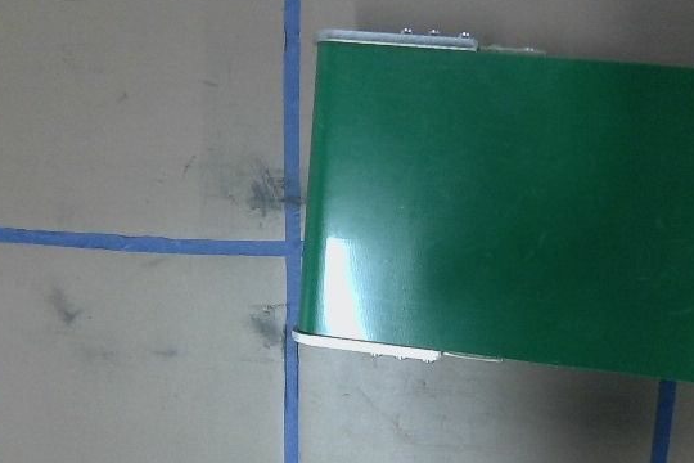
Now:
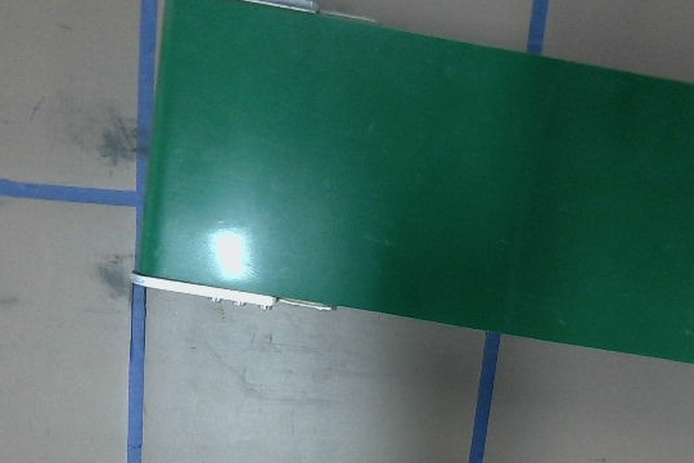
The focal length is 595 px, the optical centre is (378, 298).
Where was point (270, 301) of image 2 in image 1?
[434, 355]
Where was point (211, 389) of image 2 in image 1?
[365, 435]
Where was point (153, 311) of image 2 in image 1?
[306, 359]
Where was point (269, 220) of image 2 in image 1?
[431, 272]
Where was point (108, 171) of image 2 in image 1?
[258, 223]
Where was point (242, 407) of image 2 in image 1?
[396, 453]
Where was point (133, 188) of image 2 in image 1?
[282, 238]
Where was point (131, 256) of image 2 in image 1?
[283, 305]
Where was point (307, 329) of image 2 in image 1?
[462, 373]
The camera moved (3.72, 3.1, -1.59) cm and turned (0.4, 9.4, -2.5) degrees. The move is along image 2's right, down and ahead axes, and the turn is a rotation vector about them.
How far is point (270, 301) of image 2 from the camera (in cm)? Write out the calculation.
In image 1: (434, 355)
Lens distortion: small
Without the rotation = (434, 355) rotated by (-0.4, -9.4, 2.5) degrees = (334, 359)
Disparity in x = 334 - 270 = 64 px
Pixels from centre = 334 - 378 = -44 px
Depth = (focal length * move right - pixels from centre * move ahead) / disparity = (595 * 3.72 - (-44) * (-1.59)) / 64 = (2213.4 - 69.96) / 64 = 2143.44 / 64 = 33.5 cm
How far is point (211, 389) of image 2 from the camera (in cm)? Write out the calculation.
In image 1: (365, 435)
Lens distortion: small
Without the rotation = (365, 435) rotated by (-0.4, -9.4, 2.5) degrees = (260, 439)
Disparity in y = 439 - 389 = 50 px
Pixels from centre = 439 - 298 = 141 px
Depth = (focal length * move down - pixels from centre * move ahead) / disparity = (595 * 3.1 - 141 * (-1.59)) / 50 = (1844.5 - (-224.19)) / 50 = 2068.69 / 50 = 41.4 cm
